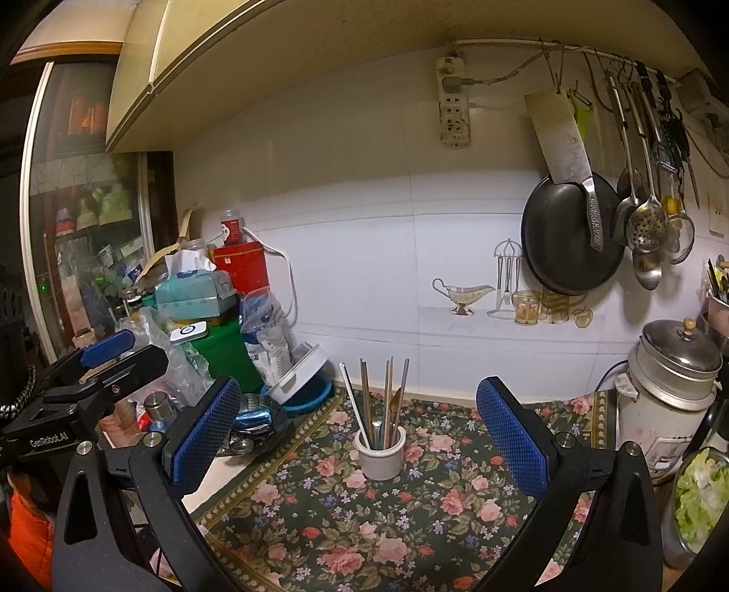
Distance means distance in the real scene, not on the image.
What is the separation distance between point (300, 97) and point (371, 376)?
0.755 m

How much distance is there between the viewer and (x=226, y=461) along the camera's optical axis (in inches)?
20.15

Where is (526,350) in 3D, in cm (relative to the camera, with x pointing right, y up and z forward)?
(37.5, -11.0, 53.4)

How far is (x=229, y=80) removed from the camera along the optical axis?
1.465 feet

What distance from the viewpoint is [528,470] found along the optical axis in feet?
0.211

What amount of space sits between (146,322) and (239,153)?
54.0cm

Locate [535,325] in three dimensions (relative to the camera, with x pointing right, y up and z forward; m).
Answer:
(0.381, -0.051, 0.510)

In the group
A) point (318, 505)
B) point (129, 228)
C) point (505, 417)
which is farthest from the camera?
point (129, 228)

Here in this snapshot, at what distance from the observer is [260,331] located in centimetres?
62.0

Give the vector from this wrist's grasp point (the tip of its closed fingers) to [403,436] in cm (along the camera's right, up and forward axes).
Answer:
(8.5, -21.2, 34.3)

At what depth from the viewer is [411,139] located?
1.648 ft

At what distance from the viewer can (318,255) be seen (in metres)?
0.683

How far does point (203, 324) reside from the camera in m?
0.600

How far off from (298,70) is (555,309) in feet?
2.557

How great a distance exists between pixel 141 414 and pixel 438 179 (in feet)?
2.722

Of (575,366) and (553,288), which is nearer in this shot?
(553,288)

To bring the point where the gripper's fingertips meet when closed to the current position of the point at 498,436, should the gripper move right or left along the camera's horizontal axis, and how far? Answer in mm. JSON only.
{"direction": "right", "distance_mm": 53}

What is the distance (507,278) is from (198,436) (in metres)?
0.572

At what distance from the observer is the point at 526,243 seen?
0.431 metres

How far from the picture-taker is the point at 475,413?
60.0 cm

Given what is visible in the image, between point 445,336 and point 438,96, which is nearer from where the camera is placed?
point 438,96

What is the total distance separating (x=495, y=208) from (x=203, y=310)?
0.684 meters

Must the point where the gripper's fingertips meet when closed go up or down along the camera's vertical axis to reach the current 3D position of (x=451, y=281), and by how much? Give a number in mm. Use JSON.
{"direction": "up", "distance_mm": 79}

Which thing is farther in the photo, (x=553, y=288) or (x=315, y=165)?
(x=315, y=165)

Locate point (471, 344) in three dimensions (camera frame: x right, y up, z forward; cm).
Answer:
(25.6, -9.6, 58.7)

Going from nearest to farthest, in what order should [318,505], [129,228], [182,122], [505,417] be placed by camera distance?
[505,417] < [318,505] < [182,122] < [129,228]

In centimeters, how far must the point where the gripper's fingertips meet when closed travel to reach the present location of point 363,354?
59.7
